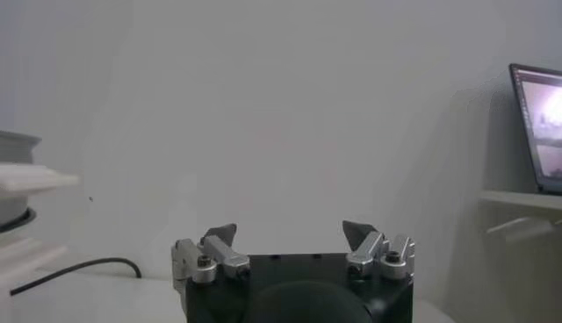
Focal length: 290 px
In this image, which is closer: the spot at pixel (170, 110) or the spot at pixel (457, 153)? The spot at pixel (170, 110).
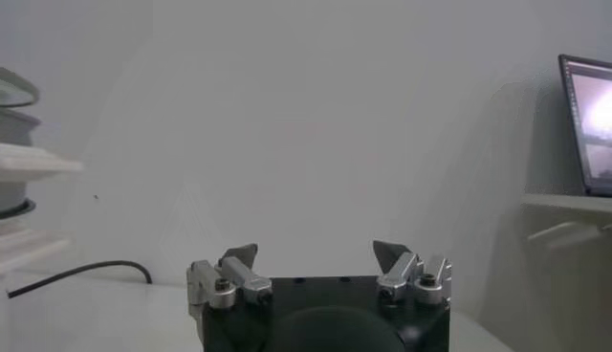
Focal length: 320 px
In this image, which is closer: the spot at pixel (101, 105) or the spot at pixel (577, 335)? The spot at pixel (101, 105).
